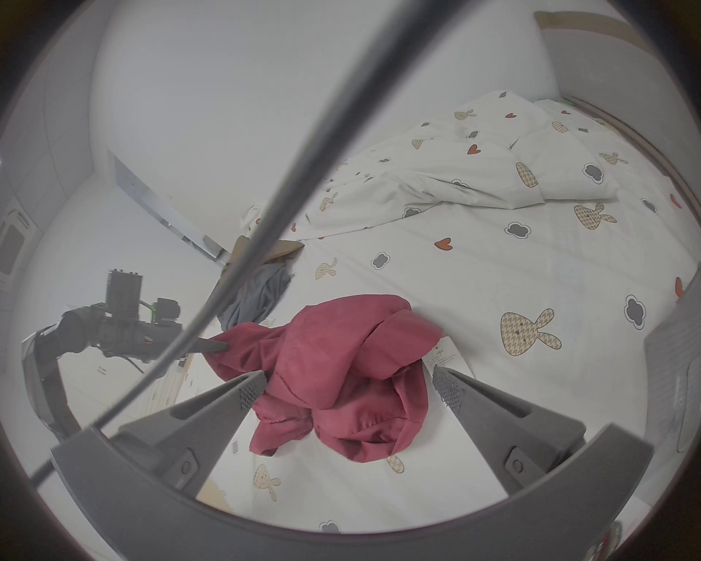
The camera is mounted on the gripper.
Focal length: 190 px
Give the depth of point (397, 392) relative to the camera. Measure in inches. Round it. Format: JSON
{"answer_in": 8}

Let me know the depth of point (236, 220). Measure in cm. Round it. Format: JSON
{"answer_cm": 154}

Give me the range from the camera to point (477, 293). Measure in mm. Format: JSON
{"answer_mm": 256}

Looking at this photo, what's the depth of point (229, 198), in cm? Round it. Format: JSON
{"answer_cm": 131}

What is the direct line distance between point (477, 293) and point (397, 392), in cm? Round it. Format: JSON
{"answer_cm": 19}

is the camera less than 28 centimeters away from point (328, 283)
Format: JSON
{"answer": false}

